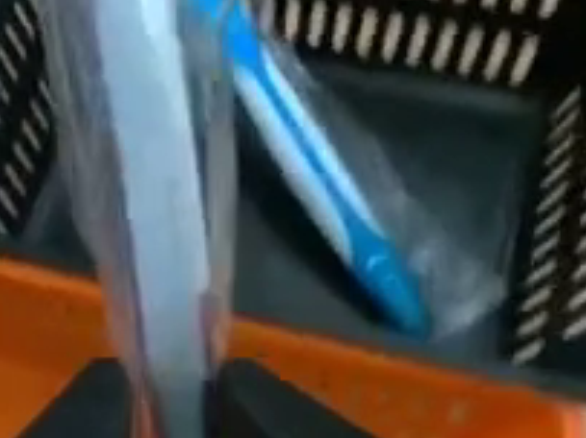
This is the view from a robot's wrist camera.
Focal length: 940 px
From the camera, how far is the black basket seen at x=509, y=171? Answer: Roughly 266 millimetres
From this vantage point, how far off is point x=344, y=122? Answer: Roughly 268 millimetres
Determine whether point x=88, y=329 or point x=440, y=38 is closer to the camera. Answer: Point x=88, y=329
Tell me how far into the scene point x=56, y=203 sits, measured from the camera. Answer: Roughly 253 millimetres
